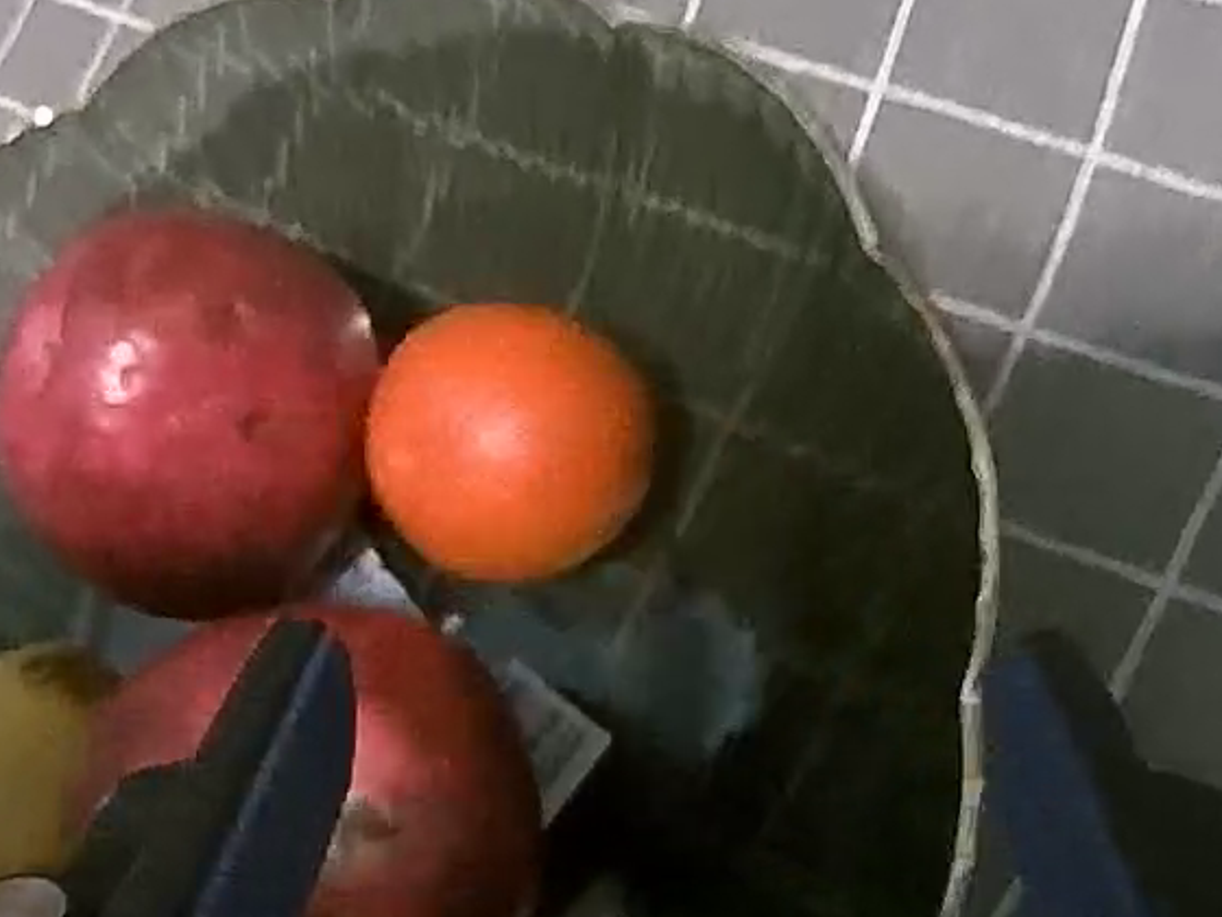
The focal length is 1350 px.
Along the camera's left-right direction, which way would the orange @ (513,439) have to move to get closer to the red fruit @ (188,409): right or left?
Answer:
left
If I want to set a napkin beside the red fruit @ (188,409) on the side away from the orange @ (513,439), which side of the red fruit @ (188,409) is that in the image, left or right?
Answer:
left
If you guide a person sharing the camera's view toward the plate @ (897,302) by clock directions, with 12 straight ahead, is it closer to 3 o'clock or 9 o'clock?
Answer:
3 o'clock
